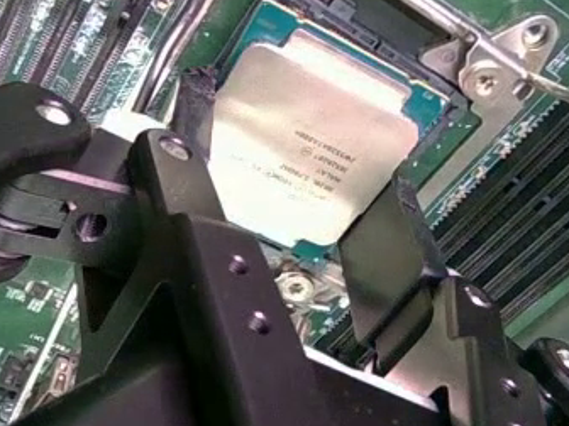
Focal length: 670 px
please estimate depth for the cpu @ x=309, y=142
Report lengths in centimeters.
14.9 centimeters.
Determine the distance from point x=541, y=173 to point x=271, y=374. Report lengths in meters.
0.113 meters.
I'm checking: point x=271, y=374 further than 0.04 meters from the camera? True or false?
True.
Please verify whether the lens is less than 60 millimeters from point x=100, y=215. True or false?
False.
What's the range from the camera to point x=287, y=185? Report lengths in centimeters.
15.4 centimeters.
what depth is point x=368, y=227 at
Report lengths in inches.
6.2 inches.
